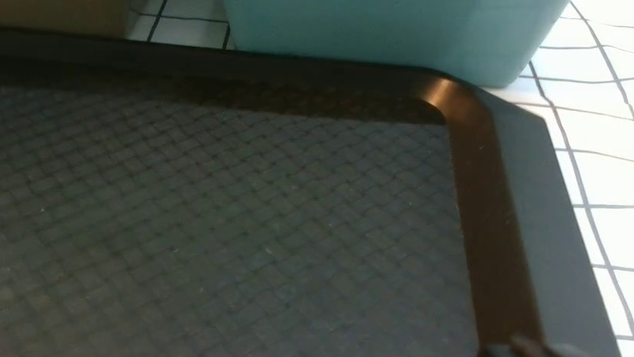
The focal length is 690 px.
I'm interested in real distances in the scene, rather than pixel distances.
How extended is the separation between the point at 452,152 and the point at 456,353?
0.426 feet

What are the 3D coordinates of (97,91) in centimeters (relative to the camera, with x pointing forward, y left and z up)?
(38.8, 12.4, 4.9)

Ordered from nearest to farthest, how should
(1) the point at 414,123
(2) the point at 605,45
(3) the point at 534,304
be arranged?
(3) the point at 534,304, (1) the point at 414,123, (2) the point at 605,45

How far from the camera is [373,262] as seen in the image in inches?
11.92

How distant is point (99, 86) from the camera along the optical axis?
1.284ft

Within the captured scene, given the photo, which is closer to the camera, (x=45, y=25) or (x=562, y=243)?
(x=562, y=243)

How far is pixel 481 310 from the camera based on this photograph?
28.1cm

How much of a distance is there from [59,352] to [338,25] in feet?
0.735

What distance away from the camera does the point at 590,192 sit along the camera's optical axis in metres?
0.350

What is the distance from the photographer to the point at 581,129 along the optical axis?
39.2 cm

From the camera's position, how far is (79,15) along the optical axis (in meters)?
0.413

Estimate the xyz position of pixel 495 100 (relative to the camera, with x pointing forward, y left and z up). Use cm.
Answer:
(35.3, -8.8, 3.8)

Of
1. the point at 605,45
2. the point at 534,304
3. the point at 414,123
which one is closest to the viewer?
the point at 534,304

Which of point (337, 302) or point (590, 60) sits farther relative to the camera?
point (590, 60)

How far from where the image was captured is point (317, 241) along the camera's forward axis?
1.018ft

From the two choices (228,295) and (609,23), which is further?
(609,23)

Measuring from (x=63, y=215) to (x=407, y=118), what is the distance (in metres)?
0.192

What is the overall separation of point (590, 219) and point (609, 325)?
105mm

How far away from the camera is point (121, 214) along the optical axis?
0.313 m

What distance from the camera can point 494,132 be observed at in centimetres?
32.9

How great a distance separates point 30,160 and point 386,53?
200 mm

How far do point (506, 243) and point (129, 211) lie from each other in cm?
16.6

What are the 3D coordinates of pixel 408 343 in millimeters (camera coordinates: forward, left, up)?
(270, -36, -64)
